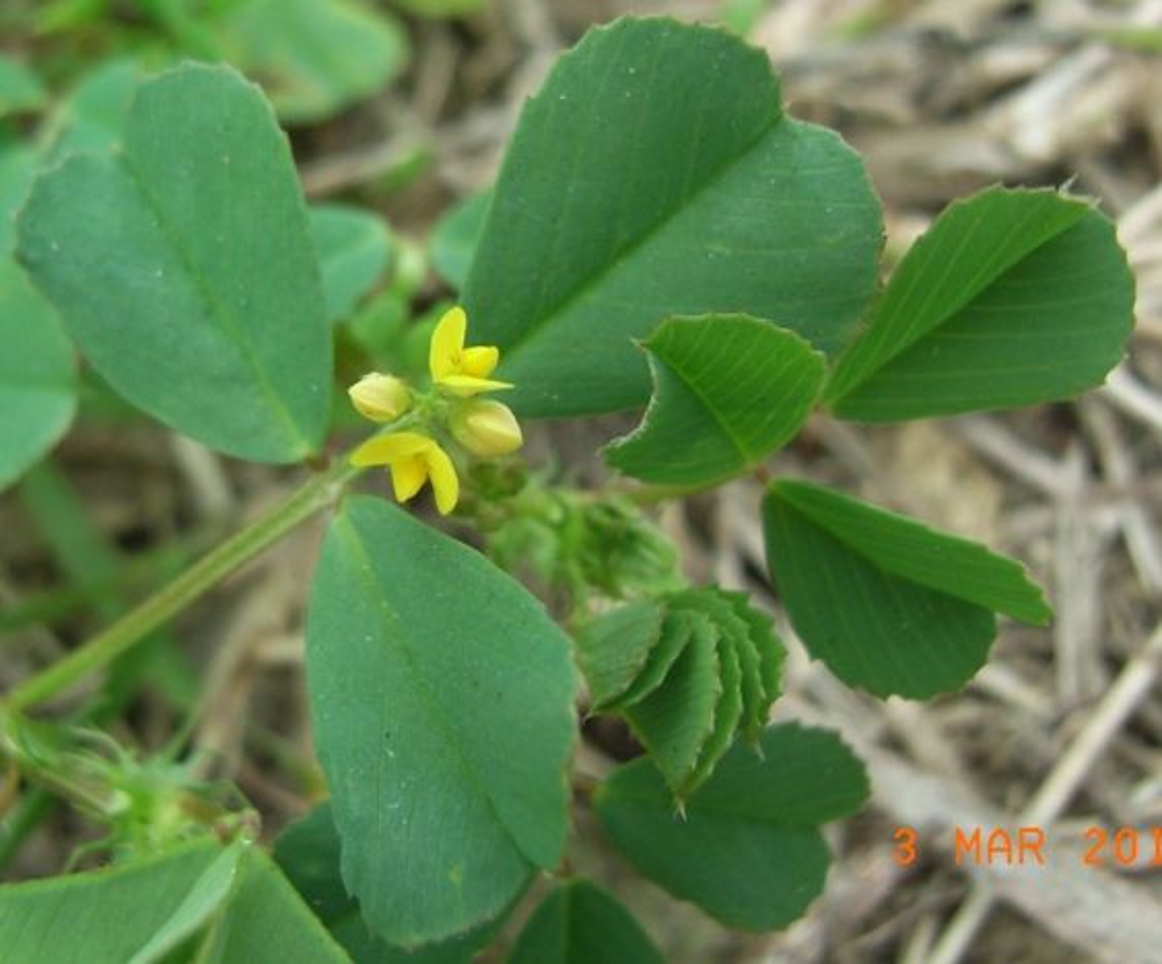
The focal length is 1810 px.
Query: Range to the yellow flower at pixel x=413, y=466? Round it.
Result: 7cm.
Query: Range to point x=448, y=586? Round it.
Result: 7cm.
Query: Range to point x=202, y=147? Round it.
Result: 7cm.
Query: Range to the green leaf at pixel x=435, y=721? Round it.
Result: 6cm.
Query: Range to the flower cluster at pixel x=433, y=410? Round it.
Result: 7cm.
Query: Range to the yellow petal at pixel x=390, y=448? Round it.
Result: 6cm.
